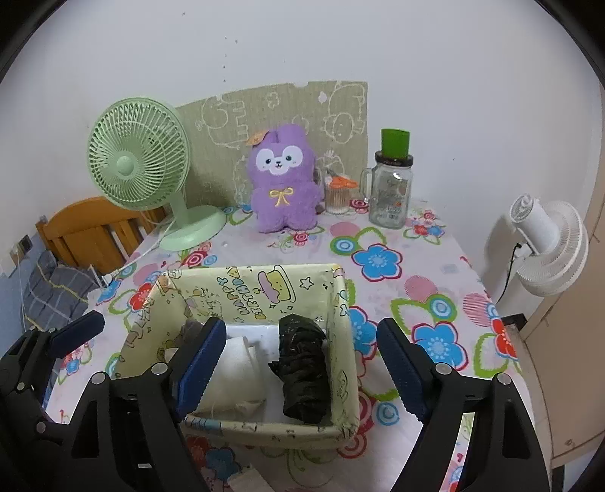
Q1. If you stretched a string from point (232, 261) straight to point (379, 376), how long would it be (millimetres)? Return JSON.
A1. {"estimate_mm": 295}

Q2. Report the depth difference of point (296, 101) with respect to point (379, 376). [millimetres] Return JSON.
A2. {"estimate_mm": 192}

Q3. Is point (149, 296) or point (214, 172) the nearer one? Return JSON.
A3. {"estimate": "point (149, 296)"}

Q4. Is it point (196, 307) or point (376, 246) that's closer to the camera? Return JSON.
A4. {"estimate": "point (196, 307)"}

Q5. distance from camera to point (232, 261) (millimetres)? Return JSON.
A5. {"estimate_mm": 394}

